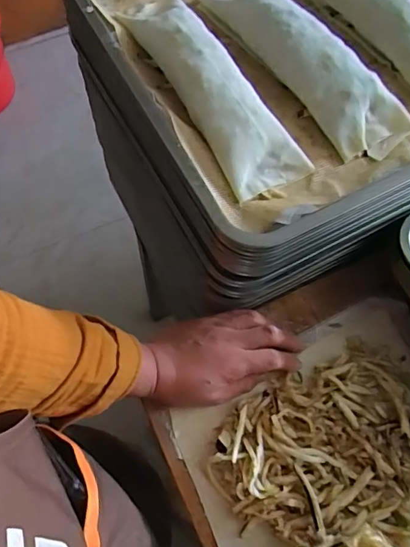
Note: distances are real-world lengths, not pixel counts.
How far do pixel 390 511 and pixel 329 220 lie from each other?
0.276 metres

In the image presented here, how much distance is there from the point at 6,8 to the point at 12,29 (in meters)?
0.117

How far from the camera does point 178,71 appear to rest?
1.497 ft

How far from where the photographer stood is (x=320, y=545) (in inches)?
15.96

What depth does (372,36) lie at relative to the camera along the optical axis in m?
0.513

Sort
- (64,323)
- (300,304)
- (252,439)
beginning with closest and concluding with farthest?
(64,323) → (252,439) → (300,304)

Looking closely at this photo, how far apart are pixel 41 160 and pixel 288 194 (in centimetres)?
130.1

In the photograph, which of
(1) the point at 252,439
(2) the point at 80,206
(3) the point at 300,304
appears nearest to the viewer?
(1) the point at 252,439

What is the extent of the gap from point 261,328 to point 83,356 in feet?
0.586

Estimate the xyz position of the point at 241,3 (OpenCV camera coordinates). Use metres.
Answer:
(0.038, -0.282, 0.500)

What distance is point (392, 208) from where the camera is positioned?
45.4 centimetres

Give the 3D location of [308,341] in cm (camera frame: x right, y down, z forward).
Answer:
(10.9, 7.2, 51.4)

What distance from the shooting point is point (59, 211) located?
1565mm

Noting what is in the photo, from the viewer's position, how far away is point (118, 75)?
18.13 inches

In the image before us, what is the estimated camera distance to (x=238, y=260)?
404 mm

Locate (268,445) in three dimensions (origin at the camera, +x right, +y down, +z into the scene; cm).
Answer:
(6.0, 16.4, 46.2)

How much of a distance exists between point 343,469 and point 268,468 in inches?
2.83

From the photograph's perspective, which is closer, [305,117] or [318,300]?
[305,117]

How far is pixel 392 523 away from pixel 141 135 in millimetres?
435

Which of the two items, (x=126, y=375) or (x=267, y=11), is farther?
(x=267, y=11)

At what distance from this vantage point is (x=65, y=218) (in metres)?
1.573

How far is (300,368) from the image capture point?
50.2cm

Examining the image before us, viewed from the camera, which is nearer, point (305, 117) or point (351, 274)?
point (305, 117)
